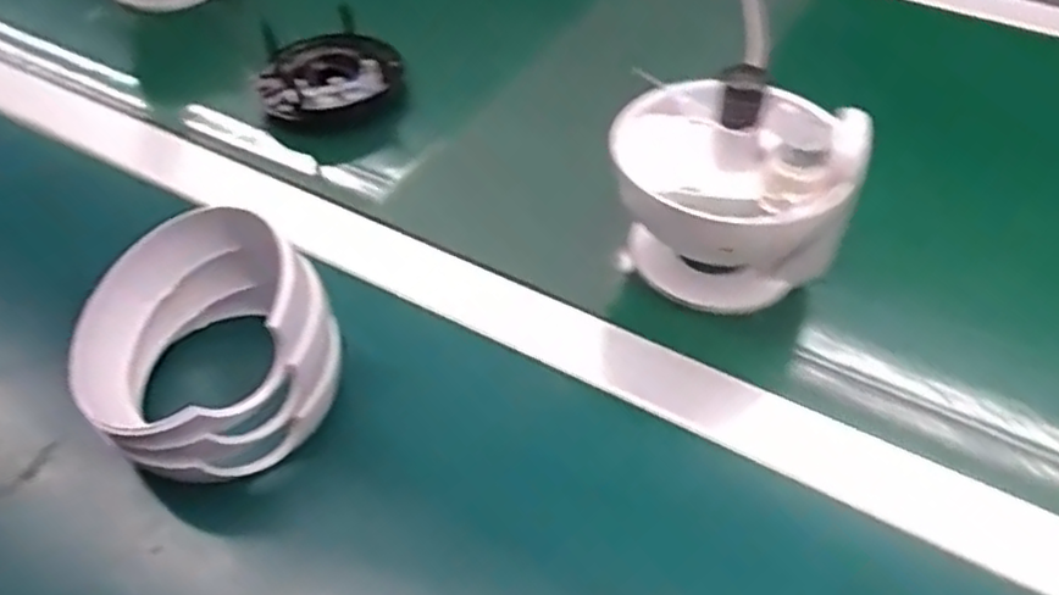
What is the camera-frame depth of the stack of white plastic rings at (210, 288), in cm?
40.3
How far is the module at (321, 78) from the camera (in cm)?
58.8
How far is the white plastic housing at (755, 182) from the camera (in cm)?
44.6
